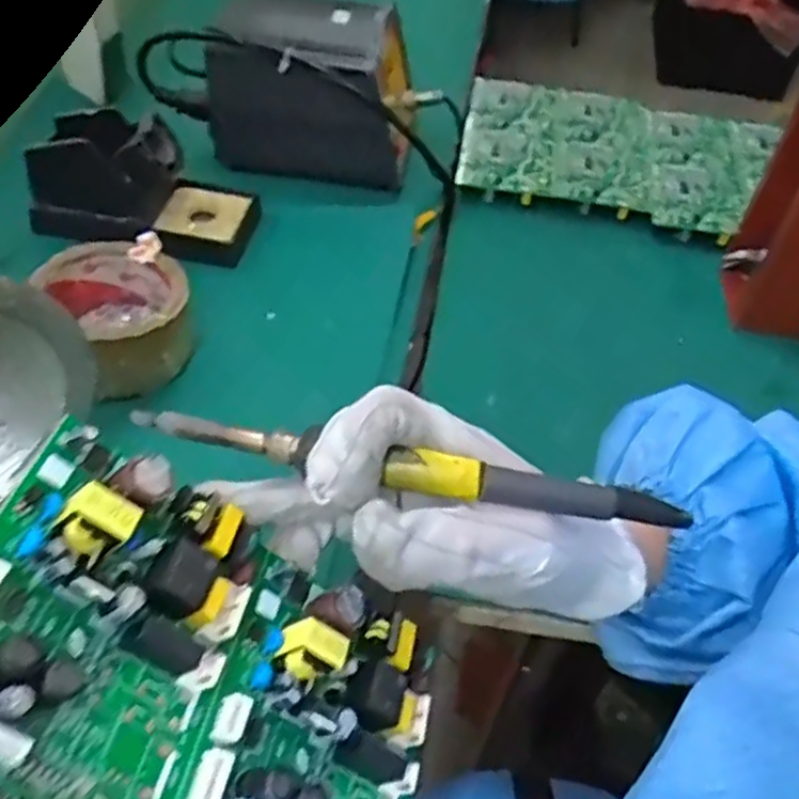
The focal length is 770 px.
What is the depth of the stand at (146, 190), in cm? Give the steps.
Opposite edges: (24, 163), (261, 204)
Real span ≈ 16.9 cm
Span in the image = √((261 - 24)² + (204 - 163)²) = 241 px
Depth = focal length · real span / span in the image = 770 · 16.9 / 241 = 54.0 cm
